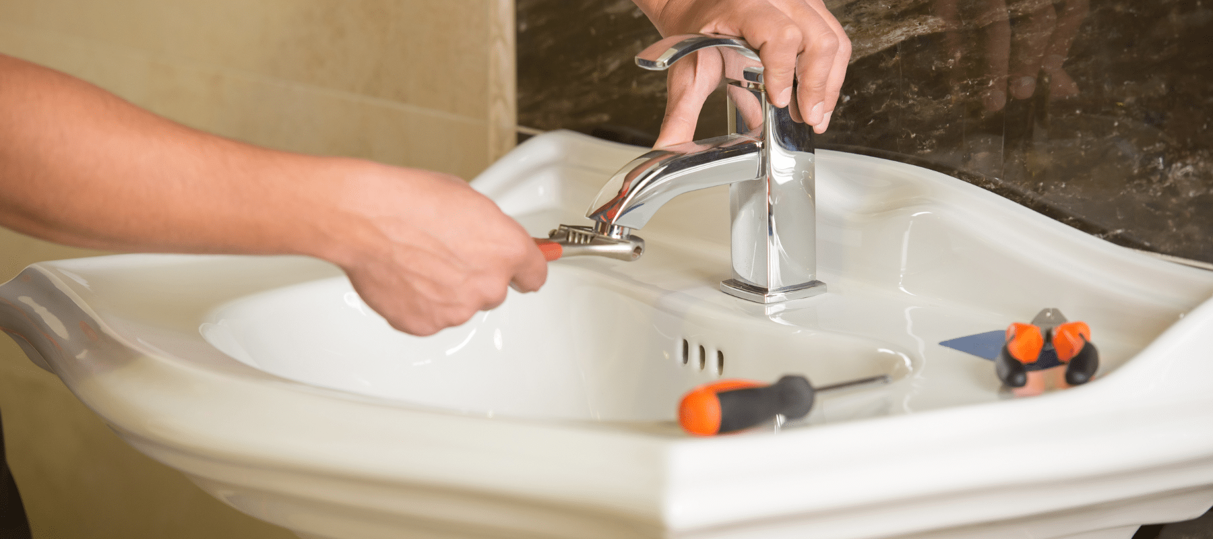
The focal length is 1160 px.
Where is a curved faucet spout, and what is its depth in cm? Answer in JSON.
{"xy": [673, 177], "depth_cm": 60.6}
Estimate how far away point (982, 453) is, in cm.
42.5
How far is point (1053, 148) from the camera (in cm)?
61.8
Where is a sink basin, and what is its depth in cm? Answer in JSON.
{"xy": [532, 349], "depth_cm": 74.9}
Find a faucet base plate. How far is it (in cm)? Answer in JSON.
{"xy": [771, 293], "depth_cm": 64.1}
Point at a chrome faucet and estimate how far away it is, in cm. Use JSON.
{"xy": [740, 165], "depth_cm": 61.8}
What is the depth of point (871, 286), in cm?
66.5
